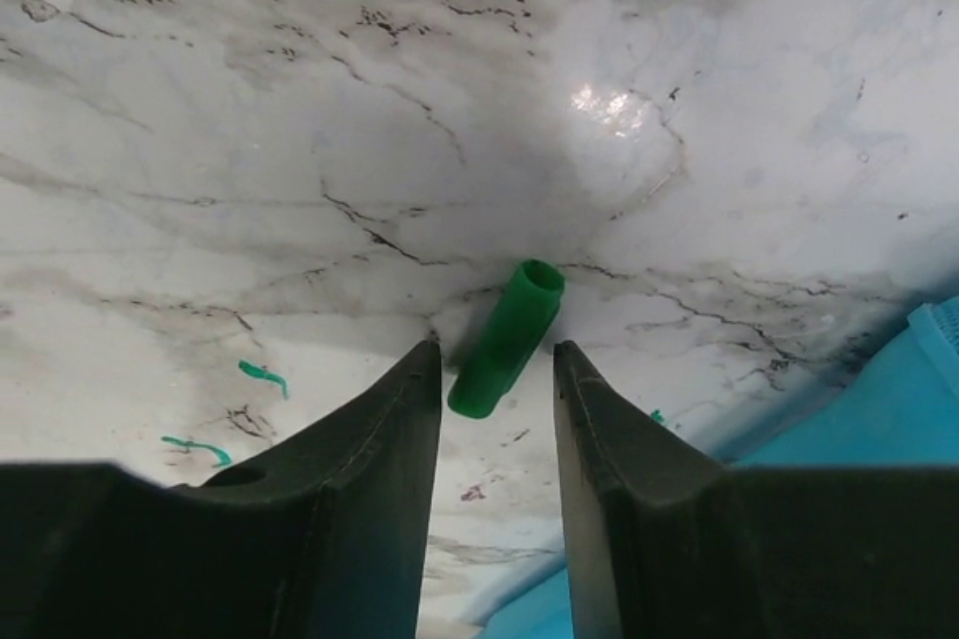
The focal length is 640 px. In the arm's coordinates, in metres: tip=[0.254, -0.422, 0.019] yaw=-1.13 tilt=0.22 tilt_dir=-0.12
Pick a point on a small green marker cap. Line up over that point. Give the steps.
Small green marker cap: at (524, 312)
Where the gripper would land: (496, 350)
Offset right in the image ≈ 0.006 m
Offset up in the image ≈ 0.016 m
Image right, in the arm's axes = (cos(yaw), sin(yaw)) = (cos(-1.13), sin(-1.13)) = (0.427, -0.904)
Image up, in the arm's axes = (-sin(yaw), cos(yaw)) = (0.904, 0.427)
Move = offset right × image right + offset up × image up = 0.006 × (0.427, -0.904) + 0.016 × (0.904, 0.427) = (0.017, 0.001) m
New position = tip + move = (0.254, -0.422) + (0.017, 0.001) = (0.271, -0.421) m
Distance to move = √(0.017² + 0.001²) = 0.017 m
Lined up before the move (within 0.02 m)? 0.017 < 0.02, so yes
